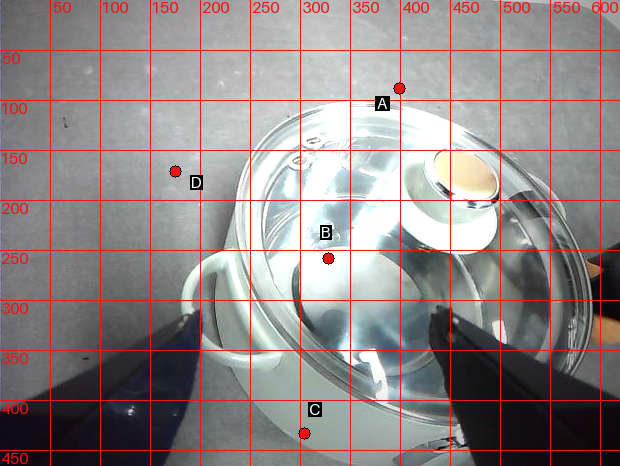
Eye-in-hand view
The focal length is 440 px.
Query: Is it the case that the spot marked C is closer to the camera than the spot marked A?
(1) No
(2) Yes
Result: 2
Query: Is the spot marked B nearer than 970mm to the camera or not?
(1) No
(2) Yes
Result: 2
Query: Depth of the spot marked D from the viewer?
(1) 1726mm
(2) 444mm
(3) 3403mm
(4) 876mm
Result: 2
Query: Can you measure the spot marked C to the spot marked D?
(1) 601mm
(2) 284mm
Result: 2
